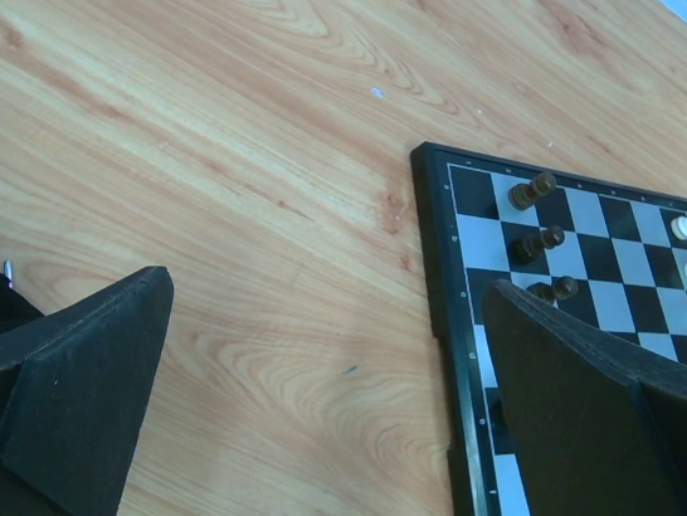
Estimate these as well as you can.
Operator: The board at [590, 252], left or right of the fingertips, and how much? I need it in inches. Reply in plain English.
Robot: The horizontal offset in the image from the tool tip to the board at [590, 252] is 6.5in right.
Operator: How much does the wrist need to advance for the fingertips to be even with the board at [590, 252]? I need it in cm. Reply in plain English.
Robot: The approach-axis offset between the TCP and the board at [590, 252] is 12.7cm.
